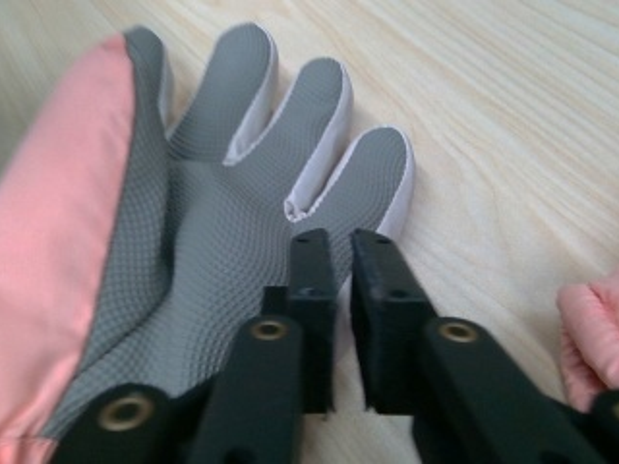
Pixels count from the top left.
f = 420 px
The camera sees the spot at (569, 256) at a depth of 0.145 m.
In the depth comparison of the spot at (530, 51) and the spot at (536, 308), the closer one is the spot at (536, 308).
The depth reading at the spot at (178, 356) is 0.083 m.
